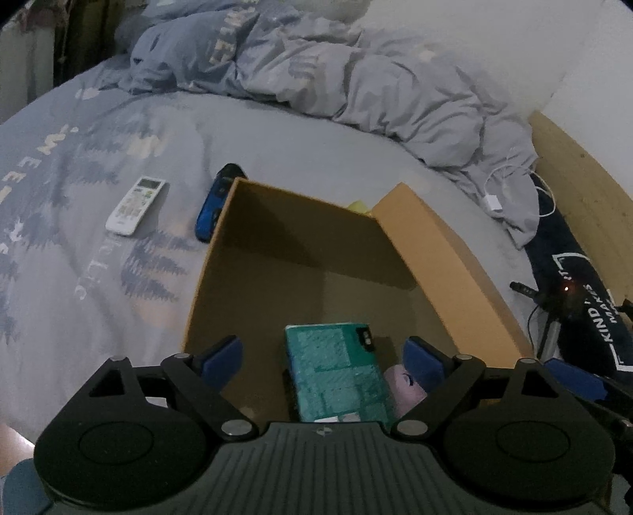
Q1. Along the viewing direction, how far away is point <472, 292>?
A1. 0.234 m

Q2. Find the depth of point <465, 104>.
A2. 0.813 m

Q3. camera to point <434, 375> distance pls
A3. 0.117 m

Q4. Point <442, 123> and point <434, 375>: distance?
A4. 0.923 m

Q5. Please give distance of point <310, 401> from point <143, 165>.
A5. 0.453 m

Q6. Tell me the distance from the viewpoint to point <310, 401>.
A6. 0.252 m

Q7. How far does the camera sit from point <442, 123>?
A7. 0.808 m

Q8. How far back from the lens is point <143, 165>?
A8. 0.414 m

